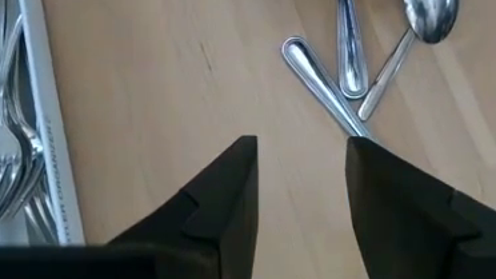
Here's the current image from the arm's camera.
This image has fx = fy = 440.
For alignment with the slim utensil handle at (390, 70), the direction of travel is right.
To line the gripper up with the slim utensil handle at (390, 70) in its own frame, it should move 0.08 m to the right and 0.04 m down.
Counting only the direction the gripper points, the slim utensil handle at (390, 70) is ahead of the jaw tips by 0.19 m.
